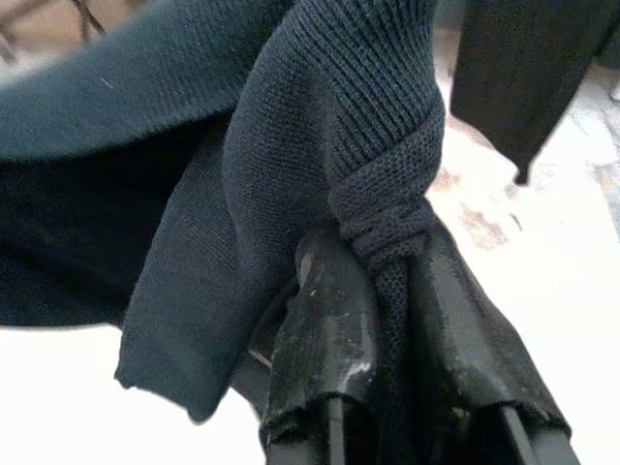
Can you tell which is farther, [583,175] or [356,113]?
[583,175]

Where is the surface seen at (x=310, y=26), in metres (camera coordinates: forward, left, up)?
(0.066, 0.000, 0.034)

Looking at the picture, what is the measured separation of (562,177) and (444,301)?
1275 millimetres

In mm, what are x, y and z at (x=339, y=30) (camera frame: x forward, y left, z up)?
(64, -5, 32)

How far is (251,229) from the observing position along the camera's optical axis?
10.1 cm

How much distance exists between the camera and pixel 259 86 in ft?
0.26

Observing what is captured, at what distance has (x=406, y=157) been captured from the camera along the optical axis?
0.07 m

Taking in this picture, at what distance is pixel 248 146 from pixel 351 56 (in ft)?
0.10

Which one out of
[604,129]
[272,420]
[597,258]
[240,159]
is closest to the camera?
[272,420]

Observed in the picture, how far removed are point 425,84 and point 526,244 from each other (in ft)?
3.48

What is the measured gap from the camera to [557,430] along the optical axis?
5.8 cm

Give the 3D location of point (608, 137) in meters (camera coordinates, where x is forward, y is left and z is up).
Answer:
(1.207, -0.929, 0.280)

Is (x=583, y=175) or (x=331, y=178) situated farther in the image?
(x=583, y=175)

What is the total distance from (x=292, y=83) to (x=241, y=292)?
0.208ft

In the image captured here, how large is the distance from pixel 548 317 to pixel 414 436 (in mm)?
982

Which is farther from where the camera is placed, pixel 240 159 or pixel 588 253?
pixel 588 253

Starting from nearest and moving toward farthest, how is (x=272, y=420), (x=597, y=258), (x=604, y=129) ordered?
(x=272, y=420) → (x=597, y=258) → (x=604, y=129)

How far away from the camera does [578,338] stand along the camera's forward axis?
84.9 cm

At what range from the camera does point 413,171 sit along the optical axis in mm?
67

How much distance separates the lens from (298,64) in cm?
7.0

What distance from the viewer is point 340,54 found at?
2.57 inches

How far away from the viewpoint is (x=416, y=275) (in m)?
0.07
